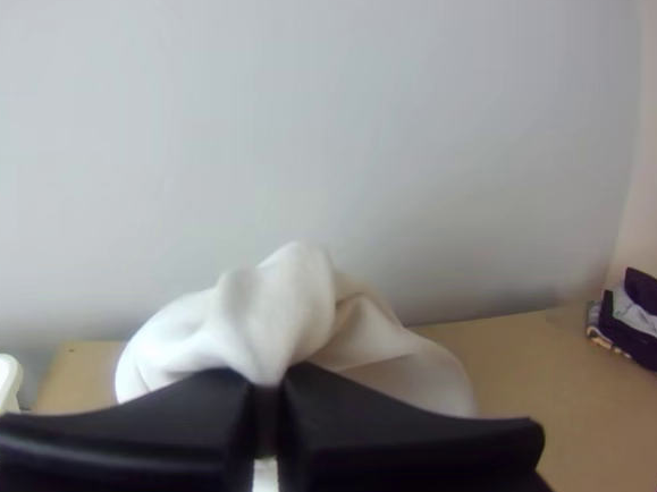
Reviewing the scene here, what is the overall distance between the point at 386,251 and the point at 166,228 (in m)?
0.430

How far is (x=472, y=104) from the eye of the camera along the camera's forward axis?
72.1 centimetres

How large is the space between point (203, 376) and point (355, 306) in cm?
5.0

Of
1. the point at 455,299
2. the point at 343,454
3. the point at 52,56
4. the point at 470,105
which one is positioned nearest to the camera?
the point at 343,454

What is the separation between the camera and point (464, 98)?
0.712 m

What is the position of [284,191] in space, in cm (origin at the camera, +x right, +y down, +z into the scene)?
(-7.8, -9.9, 69.7)

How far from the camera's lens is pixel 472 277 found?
868 millimetres

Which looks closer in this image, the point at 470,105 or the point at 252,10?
the point at 252,10

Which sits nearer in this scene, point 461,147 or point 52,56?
point 52,56

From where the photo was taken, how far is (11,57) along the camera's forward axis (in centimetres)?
49.0

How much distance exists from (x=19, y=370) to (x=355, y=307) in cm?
52.6

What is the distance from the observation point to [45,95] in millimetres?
538

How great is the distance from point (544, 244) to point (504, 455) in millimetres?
1015

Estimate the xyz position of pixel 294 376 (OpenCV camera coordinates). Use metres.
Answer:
(-0.007, 0.027, 0.079)

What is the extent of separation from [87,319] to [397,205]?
679mm

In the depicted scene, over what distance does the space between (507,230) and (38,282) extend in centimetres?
104.5

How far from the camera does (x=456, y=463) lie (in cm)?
4.0

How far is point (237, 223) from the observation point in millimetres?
699

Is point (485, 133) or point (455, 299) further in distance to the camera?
point (455, 299)

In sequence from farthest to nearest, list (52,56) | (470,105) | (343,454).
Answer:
1. (470,105)
2. (52,56)
3. (343,454)

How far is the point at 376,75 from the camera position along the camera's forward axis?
65.9 cm

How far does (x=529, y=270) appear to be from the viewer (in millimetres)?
916

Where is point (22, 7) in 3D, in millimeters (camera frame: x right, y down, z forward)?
(-545, -468, 460)
